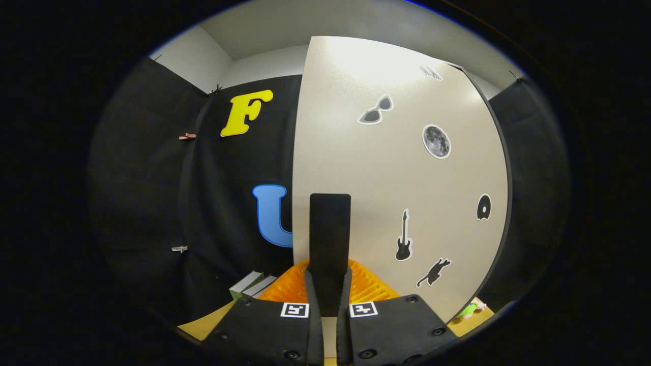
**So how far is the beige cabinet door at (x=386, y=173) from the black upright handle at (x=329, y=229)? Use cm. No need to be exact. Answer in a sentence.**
The Euclidean distance from the beige cabinet door at (x=386, y=173) to the black upright handle at (x=329, y=229) measures 10 cm.

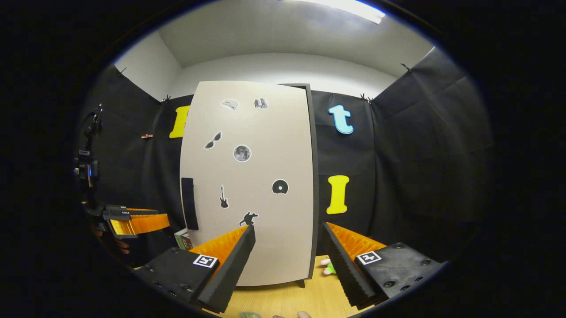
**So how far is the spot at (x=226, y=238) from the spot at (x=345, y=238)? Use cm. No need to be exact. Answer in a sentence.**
The Euclidean distance from the spot at (x=226, y=238) to the spot at (x=345, y=238) measures 11 cm.

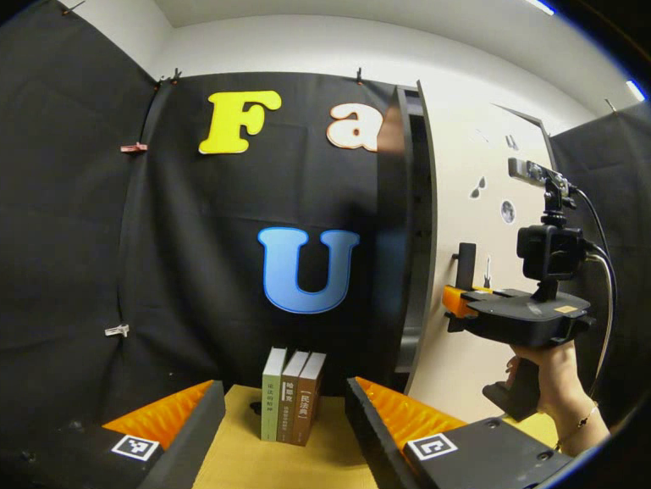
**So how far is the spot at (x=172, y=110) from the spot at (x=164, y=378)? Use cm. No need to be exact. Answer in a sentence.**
The Euclidean distance from the spot at (x=172, y=110) to the spot at (x=164, y=378) measures 119 cm.

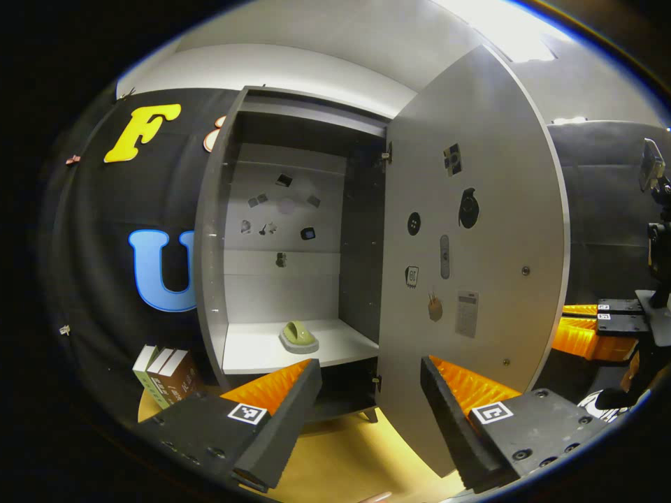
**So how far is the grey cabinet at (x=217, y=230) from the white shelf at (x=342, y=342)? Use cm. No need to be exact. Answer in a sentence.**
The Euclidean distance from the grey cabinet at (x=217, y=230) to the white shelf at (x=342, y=342) measures 42 cm.

